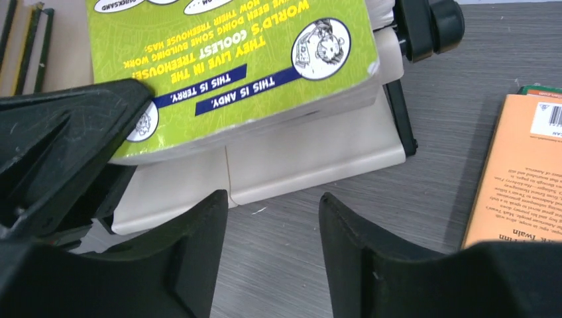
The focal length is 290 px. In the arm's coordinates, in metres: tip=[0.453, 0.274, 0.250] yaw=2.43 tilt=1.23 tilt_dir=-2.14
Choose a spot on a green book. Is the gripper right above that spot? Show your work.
Green book: at (236, 59)
Spot straight below the gripper: (346, 232)
Gap right in the picture ≈ 0.007 m (measured parallel to the ground, though from here the point appears left of the landing spot)
Gap up in the picture ≈ 0.047 m
Picture right, in the arm's axes = (cos(yaw), sin(yaw)) = (cos(2.43), sin(2.43)) = (-0.757, 0.653)
Picture up, in the arm's axes = (-sin(yaw), cos(yaw)) = (-0.653, -0.757)
Move = gap right × picture right + gap up × picture up = 0.007 × (-0.757, 0.653) + 0.047 × (-0.653, -0.757) = (-0.036, -0.031) m
Target = tip + move = (0.453, 0.274) + (-0.036, -0.031) = (0.417, 0.243) m
Distance to move = √((-0.036)² + (-0.031)²) = 0.048 m
Lined up (within 0.02 m)? 0.048 ≥ 0.02, so no
